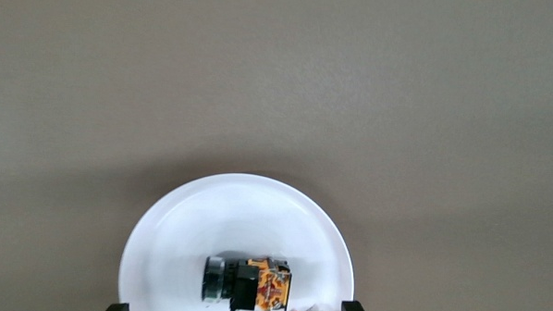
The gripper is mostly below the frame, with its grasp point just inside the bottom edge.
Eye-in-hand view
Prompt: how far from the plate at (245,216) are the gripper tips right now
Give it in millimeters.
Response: About 134mm

